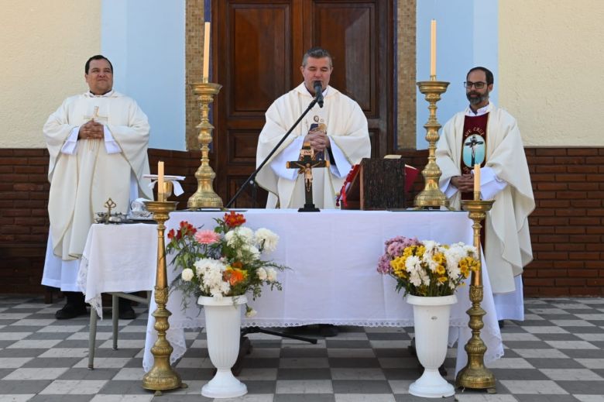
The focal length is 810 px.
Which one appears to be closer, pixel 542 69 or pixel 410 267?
pixel 410 267

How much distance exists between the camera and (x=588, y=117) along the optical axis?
26.7ft

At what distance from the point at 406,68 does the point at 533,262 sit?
2351mm

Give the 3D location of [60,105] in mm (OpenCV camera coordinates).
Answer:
(-2473, -973, 8281)

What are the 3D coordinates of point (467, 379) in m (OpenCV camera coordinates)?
(0.93, 1.00, 4.54)

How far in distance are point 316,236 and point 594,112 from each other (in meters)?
4.54

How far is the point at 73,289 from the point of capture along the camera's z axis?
23.3ft

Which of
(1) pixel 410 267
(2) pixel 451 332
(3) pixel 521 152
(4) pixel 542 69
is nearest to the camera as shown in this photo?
(1) pixel 410 267

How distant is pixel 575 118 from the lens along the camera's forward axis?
8.13 meters

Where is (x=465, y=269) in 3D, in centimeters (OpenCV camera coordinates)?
(89, 38, 442)

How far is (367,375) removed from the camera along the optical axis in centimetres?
495

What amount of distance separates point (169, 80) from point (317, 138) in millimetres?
2978

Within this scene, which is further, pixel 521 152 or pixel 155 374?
pixel 521 152

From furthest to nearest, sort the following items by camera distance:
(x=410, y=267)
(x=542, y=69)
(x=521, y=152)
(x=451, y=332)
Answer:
(x=542, y=69) → (x=521, y=152) → (x=451, y=332) → (x=410, y=267)

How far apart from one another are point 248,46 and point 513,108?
281 centimetres

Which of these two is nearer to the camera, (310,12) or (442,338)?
(442,338)

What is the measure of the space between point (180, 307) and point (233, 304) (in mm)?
487

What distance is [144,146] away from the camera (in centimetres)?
747

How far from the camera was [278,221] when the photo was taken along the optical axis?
188 inches

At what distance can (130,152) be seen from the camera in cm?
735

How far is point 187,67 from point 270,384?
15.0 ft

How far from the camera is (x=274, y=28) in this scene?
8531 millimetres

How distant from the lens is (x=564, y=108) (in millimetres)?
8102
